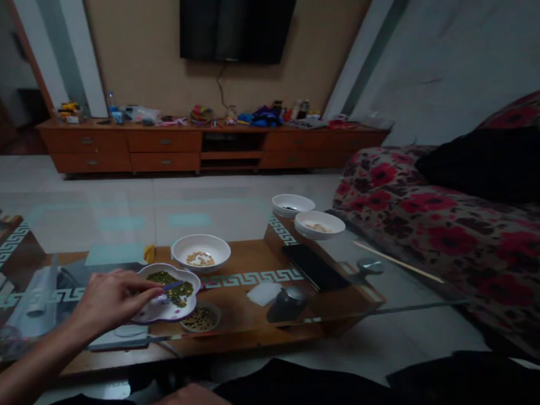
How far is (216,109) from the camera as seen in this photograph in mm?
1968

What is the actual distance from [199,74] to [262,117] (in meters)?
0.650

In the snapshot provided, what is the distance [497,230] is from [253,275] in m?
0.919

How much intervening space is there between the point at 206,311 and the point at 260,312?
0.546 feet

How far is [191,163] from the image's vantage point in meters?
1.886

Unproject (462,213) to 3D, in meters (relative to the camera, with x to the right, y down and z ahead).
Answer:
(0.657, 0.065, 1.072)

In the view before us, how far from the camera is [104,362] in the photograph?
481mm

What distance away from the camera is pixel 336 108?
255.8 centimetres

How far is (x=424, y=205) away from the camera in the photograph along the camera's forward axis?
3.659 feet

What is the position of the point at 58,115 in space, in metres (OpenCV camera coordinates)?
(-1.398, -0.796, 1.400)

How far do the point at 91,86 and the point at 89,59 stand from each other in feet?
0.631

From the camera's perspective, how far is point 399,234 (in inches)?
47.69

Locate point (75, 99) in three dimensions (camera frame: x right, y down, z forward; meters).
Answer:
(-1.345, -0.977, 1.507)

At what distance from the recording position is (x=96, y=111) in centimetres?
163.6

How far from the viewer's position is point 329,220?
683mm

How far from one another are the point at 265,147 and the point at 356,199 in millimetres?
1000

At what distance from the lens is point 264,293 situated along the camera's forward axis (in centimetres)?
81.7
